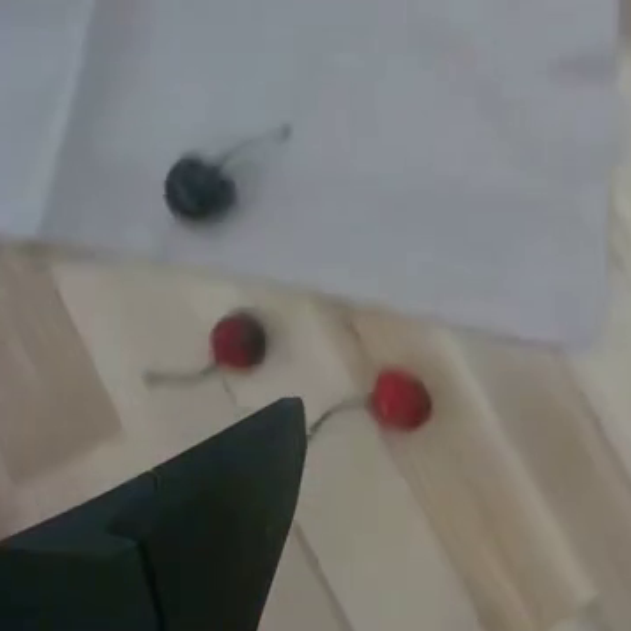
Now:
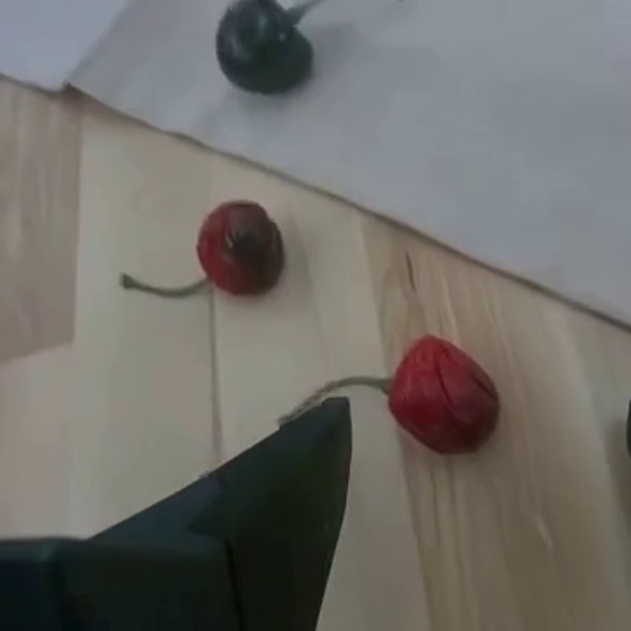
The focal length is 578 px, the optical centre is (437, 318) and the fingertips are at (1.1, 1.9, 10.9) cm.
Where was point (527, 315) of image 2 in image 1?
[432, 342]
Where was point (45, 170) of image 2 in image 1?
[28, 305]
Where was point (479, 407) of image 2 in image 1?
[425, 405]
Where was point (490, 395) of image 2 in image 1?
[425, 394]
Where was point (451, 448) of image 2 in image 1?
[408, 428]
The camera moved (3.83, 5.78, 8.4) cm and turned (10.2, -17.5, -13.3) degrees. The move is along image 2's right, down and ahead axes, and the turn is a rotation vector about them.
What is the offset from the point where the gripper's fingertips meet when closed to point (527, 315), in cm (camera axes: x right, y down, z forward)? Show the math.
Same point in image 1: (432, 342)
Lens distortion: small
Without the rotation = (432, 342) rotated by (-10.2, 17.5, 13.3) degrees = (596, 470)
Parallax in y = 470 - 315 = 155 px
Pixels from centre = 470 - 318 = 152 px
Depth = (focal length · move down - pixels from centre · move ahead) / parallax = (578 · 5.78 - 152 · 8.4) / 155 = (3340.84 - 1276.8) / 155 = 2064.04 / 155 = 13.3 cm
Right of the camera = (x - centre x) · depth / focal length = (527 - 437) · 13.3 / 578 = 2.1 cm
Down from the camera = (y - centre y) · depth / focal length = (315 - 318) · 13.3 / 578 = -0.1 cm
From the fingertips = (right, down, depth) - fingertips = (2.1, -0.1, 13.3) - (1.1, 1.9, 10.9) = (1.0, -2.0, 2.4) cm
Would closing now pinch that exact spot? no
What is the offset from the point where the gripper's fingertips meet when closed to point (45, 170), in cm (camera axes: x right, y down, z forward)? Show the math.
Same point in image 1: (28, 305)
Lens distortion: small
Without the rotation = (28, 305) rotated by (-10.2, 17.5, 13.3) degrees = (251, 341)
Parallax in x = 251 - 45 = 206 px
Pixels from centre = 251 - 437 = -186 px
Depth = (focal length · move right - pixels from centre · move ahead) / parallax = (578 · 3.83 - (-186) · 8.4) / 206 = (2213.74 - (-1562.4)) / 206 = 3776.14 / 206 = 18.3 cm
Right of the camera ≈ -12.6 cm
Down from the camera ≈ -4.7 cm
From the fingertips = (right, down, depth) - fingertips = (-12.6, -4.7, 18.3) - (1.1, 1.9, 10.9) = (-13.7, -6.6, 7.4) cm
Would closing now pinch that exact spot? no
